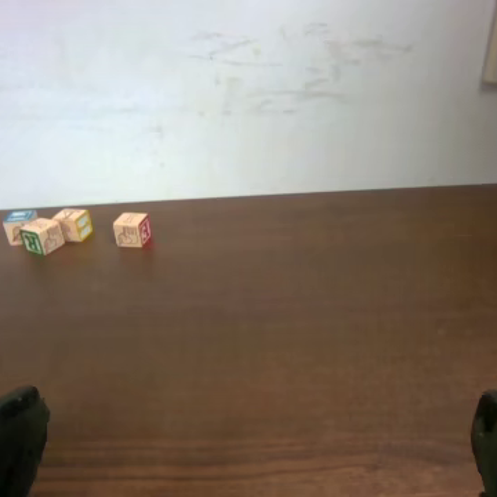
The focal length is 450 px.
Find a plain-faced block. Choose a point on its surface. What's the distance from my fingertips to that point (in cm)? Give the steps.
Where the fingertips would meet: at (256, 411), depth ≈ 9.5 cm
Plain-faced block: at (133, 221), depth ≈ 50.2 cm
Forward = object depth - fingertip depth = 50.2 - 9.5 = 40.7 cm
Right of the fingertips ≈ -13.8 cm
Down from the fingertips ≈ -6.3 cm
Straight-line distance = sqrt(forward^2 + right^2 + down^2) = sqrt(40.7^2 + (-13.8)^2 + (-6.3)^2) = 43.4 cm
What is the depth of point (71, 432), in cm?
29.3
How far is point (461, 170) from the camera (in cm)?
63.5
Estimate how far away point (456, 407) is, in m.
0.300
